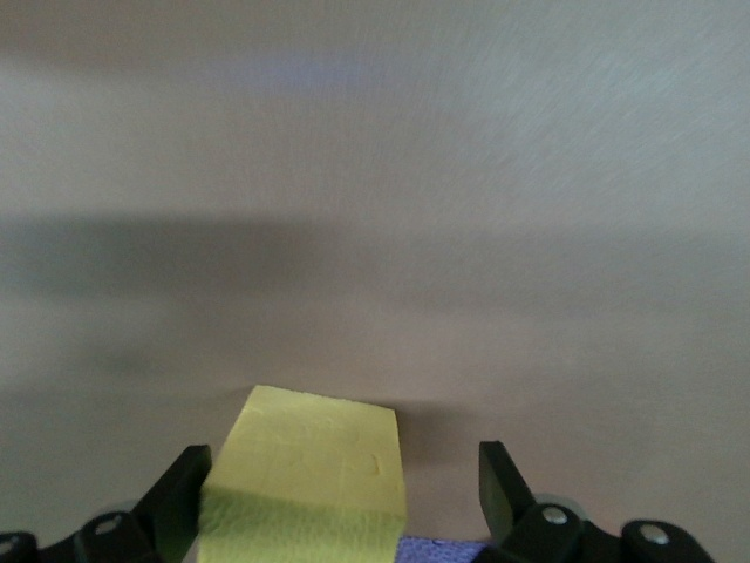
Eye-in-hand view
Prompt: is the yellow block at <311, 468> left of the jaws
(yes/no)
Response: Yes.

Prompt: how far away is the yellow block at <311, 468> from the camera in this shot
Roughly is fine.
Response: Around 6 inches.

